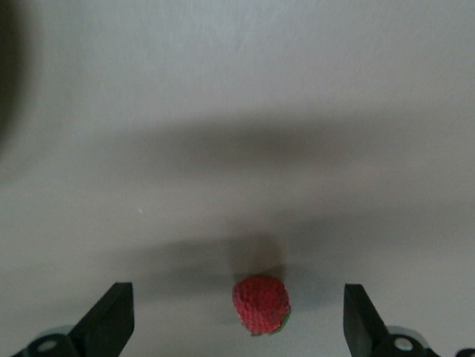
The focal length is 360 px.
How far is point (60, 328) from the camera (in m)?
0.216
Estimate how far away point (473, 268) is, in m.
0.214
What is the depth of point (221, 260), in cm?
20.9
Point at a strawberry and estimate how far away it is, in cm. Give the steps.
Position in the image: (260, 297)
Edge pixels: (250, 277), (276, 331)
Apparent span = √((276 - 250)² + (331 - 277)²) = 60 px
Actual span ≈ 3.2 cm
Depth = focal length × actual span / apparent span = 360 × 3.2 / 60 = 19.2 cm
